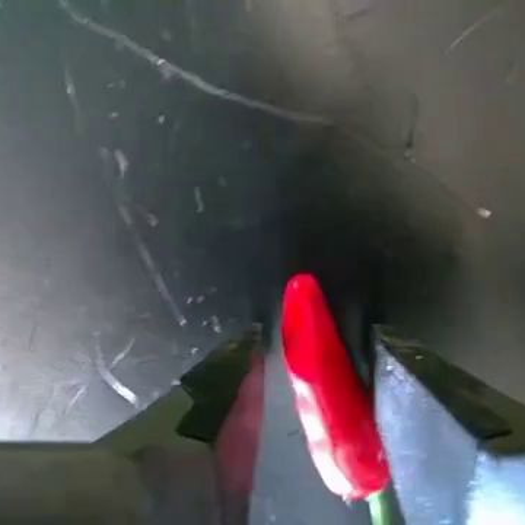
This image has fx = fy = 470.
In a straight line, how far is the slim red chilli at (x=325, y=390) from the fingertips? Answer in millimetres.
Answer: Approximately 15 mm
